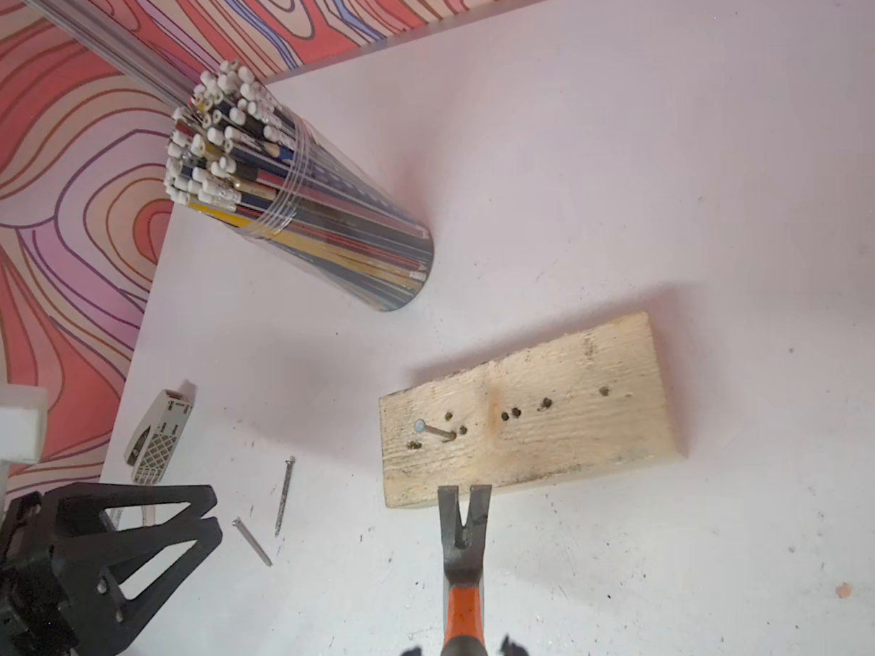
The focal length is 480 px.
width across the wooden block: 8.0 centimeters.
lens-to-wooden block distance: 30.6 centimeters.
